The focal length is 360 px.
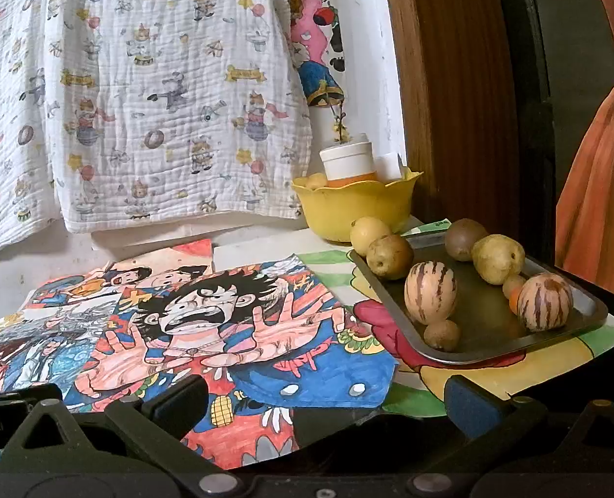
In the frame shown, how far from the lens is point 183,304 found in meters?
0.420

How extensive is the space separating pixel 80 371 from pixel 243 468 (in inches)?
8.72

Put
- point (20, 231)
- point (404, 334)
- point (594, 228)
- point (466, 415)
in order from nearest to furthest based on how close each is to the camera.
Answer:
point (466, 415) → point (404, 334) → point (594, 228) → point (20, 231)

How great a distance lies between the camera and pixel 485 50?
54.4cm

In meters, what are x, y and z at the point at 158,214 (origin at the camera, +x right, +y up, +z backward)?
(-0.260, 0.065, -0.603)

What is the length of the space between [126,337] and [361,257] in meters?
0.301

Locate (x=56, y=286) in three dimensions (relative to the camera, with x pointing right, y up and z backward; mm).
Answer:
(-465, -54, -556)

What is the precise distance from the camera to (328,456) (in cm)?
18.1

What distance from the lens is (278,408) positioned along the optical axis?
21.6 cm

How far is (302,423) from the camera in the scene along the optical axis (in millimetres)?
196

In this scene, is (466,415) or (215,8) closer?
(466,415)

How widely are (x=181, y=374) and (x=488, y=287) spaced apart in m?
0.316

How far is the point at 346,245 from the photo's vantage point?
0.571m

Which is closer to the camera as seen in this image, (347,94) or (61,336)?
(61,336)

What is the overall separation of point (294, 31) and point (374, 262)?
479 millimetres

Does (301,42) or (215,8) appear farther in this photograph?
(301,42)

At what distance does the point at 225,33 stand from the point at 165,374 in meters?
0.561

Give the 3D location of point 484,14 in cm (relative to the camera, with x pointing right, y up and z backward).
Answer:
(32.2, 45.7, -52.5)

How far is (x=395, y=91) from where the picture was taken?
2.063 feet

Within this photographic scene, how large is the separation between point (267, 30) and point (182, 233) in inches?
15.49

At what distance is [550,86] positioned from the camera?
0.485 metres

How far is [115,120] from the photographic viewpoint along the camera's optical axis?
54.6 centimetres

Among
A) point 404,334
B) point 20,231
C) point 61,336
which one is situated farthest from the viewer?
point 20,231
